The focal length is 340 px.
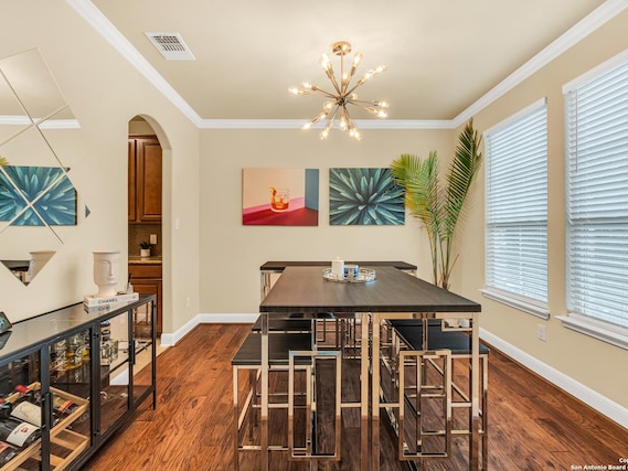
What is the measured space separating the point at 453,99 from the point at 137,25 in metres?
3.03

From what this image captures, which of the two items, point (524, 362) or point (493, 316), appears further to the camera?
point (493, 316)

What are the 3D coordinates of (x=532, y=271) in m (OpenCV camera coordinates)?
(1.89, 0.31, 2.91)

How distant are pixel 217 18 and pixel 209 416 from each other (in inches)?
103

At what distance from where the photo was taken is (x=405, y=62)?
282 cm

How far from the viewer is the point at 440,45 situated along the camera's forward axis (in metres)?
2.57

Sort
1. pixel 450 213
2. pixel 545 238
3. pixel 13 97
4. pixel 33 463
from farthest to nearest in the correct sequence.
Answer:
1. pixel 450 213
2. pixel 545 238
3. pixel 13 97
4. pixel 33 463

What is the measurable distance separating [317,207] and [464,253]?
188cm

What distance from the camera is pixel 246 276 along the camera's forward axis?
4339 millimetres

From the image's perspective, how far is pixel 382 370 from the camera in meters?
2.84

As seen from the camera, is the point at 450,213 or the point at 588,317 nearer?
the point at 588,317

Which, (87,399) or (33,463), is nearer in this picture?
(33,463)

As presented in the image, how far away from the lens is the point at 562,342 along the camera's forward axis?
2533 mm

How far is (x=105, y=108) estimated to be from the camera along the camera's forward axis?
232 centimetres

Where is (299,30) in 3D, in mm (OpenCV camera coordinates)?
(-102, -1441, 2359)

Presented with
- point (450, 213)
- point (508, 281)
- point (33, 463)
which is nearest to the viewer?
point (33, 463)

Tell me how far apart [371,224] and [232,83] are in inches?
90.3

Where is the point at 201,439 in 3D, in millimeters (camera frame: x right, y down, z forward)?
(-649, 1176, 1932)

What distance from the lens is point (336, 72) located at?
2970 millimetres

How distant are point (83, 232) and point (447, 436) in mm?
2358

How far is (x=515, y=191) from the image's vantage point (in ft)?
10.3

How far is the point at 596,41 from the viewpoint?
2.24 m

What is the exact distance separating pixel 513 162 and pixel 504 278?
1.13 metres
